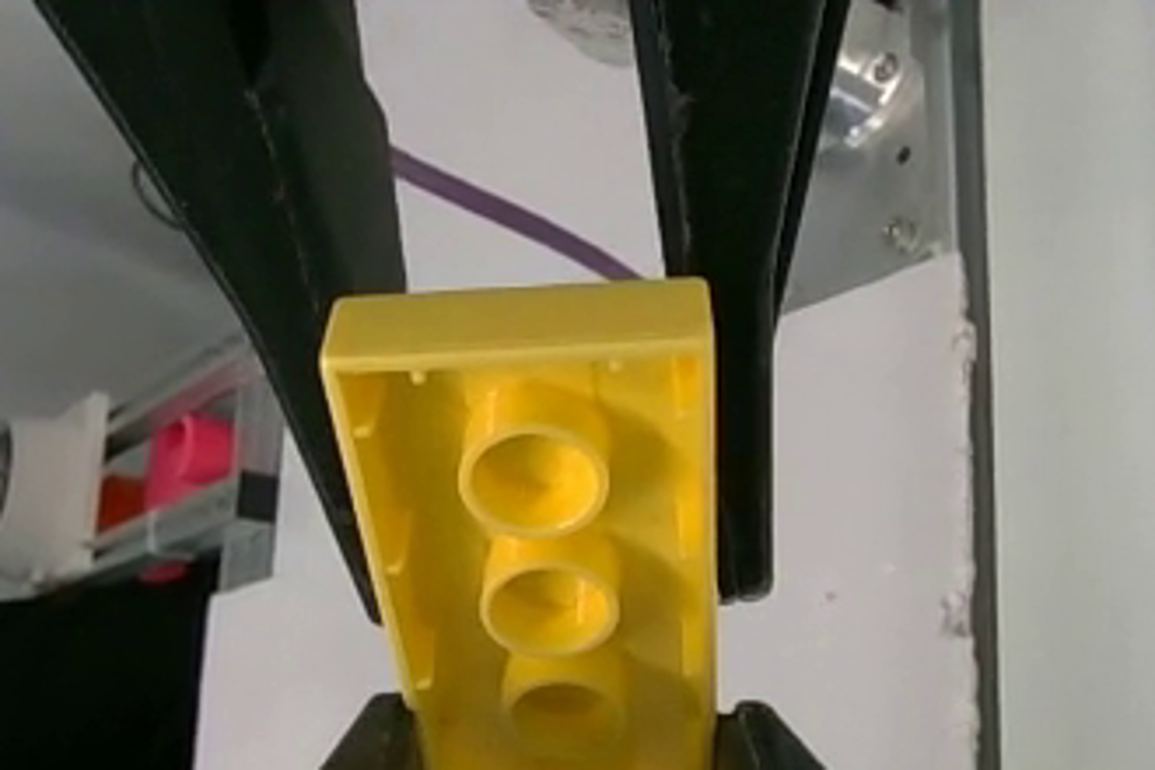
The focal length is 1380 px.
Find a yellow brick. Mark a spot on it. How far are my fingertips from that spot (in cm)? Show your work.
Where the fingertips would meet: pixel (577, 728), depth ≈ 14.9 cm
Yellow brick: pixel (519, 425), depth ≈ 11.5 cm
Ahead = object depth − fingertip depth = 11.5 − 14.9 = -3.4 cm
Right of the fingertips ≈ -0.4 cm
Down from the fingertips ≈ -3.0 cm
Straight-line distance = √(ahead² + right² + down²) = √((-3.4)² + (-0.4)² + (-3.0)²) = 4.6 cm
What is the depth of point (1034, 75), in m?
0.45
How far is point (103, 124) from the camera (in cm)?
127.5
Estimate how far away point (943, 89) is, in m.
0.47
